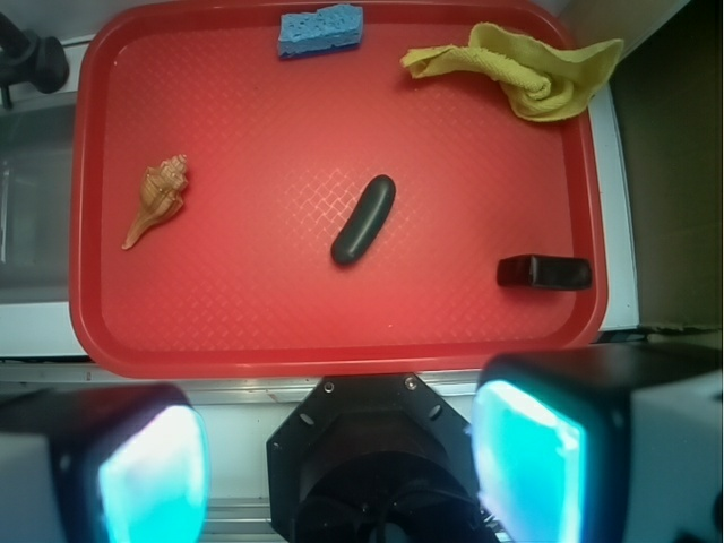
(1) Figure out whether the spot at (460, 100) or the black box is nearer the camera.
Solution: the black box
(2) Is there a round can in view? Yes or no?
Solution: no
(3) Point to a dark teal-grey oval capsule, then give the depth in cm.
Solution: (363, 221), 26.7 cm
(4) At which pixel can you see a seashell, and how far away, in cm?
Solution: (157, 196), 27.2 cm
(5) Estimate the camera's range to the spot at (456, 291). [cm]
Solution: 28.4 cm
